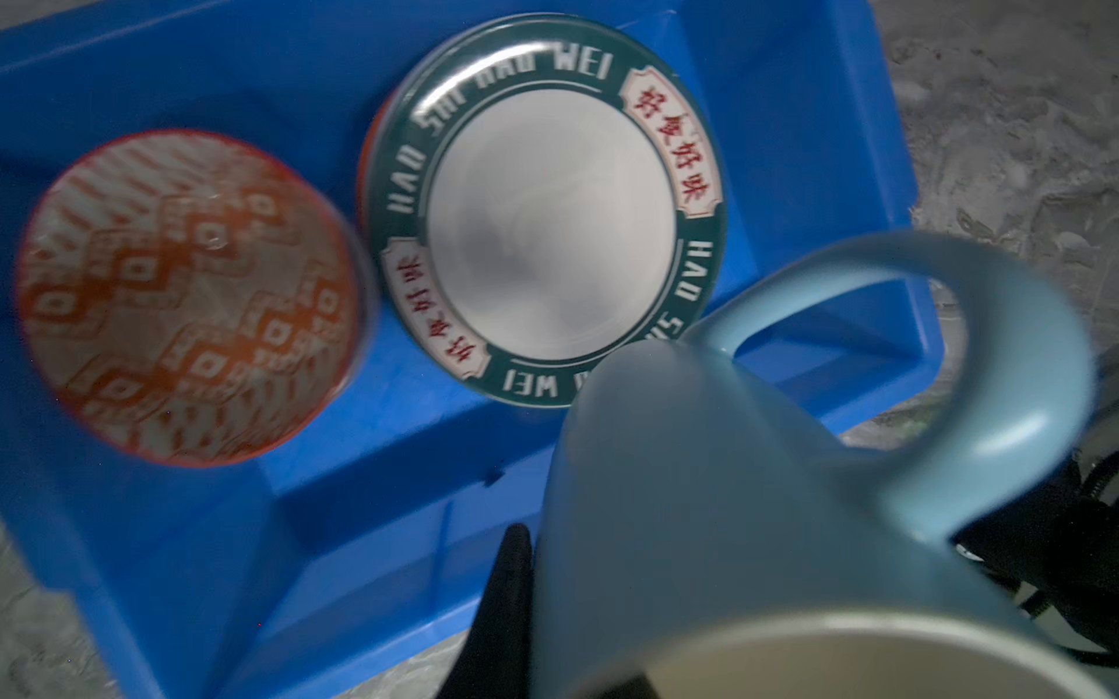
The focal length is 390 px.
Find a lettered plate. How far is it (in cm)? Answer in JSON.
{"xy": [542, 202], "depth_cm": 20.9}
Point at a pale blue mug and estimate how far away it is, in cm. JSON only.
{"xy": [748, 561], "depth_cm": 4.8}
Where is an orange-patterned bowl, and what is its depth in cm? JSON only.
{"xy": [196, 285], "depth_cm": 16.4}
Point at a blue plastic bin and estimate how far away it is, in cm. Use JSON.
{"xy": [270, 576], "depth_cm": 20.8}
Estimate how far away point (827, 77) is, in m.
0.178
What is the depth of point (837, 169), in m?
0.189
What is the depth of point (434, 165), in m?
0.198
